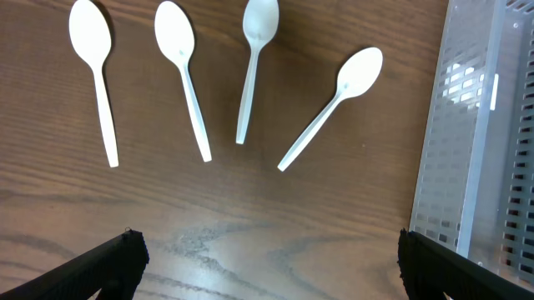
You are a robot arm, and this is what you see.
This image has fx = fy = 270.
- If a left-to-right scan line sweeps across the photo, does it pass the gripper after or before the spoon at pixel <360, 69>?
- before
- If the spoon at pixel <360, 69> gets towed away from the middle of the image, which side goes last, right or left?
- left
